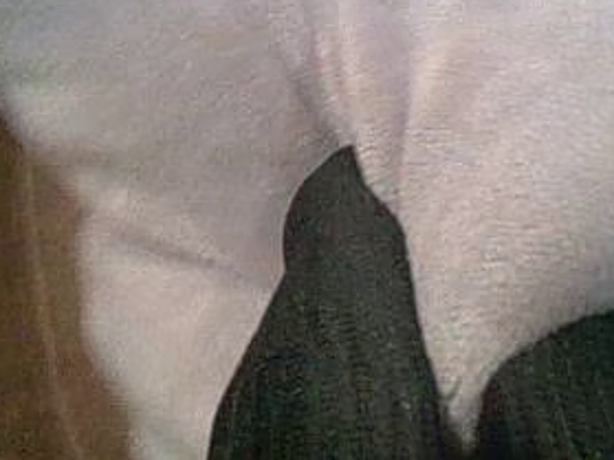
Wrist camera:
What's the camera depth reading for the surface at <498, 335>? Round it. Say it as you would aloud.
seven centimetres
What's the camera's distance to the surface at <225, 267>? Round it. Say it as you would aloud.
eleven centimetres
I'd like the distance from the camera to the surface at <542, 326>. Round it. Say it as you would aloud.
seven centimetres
